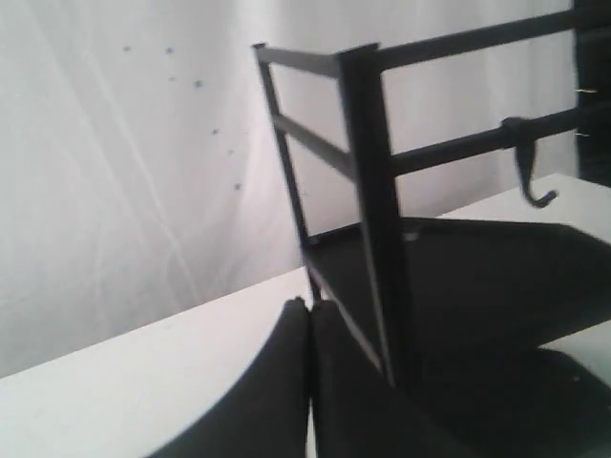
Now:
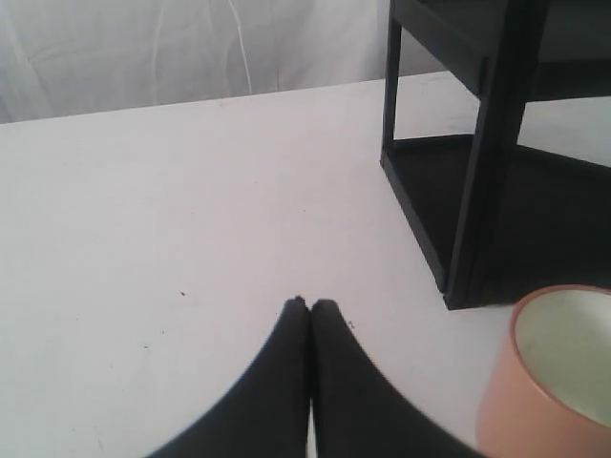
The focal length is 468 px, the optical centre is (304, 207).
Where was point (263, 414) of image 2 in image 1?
on the gripper
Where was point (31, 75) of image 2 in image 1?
out of view
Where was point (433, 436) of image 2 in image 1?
on the gripper
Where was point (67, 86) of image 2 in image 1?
[14, 333]
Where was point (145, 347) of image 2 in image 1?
out of view
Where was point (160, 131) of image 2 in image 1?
[114, 371]
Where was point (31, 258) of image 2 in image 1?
out of view
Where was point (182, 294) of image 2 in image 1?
out of view
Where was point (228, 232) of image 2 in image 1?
out of view
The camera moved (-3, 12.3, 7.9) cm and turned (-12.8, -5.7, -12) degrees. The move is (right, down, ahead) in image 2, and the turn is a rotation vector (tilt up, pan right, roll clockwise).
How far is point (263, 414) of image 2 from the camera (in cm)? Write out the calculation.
In image 1: it moves with the camera, so can't triangulate
Estimated depth: about 6.9 cm
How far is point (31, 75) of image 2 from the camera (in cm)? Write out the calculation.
In image 1: out of view, so can't triangulate
Estimated depth: about 73.8 cm
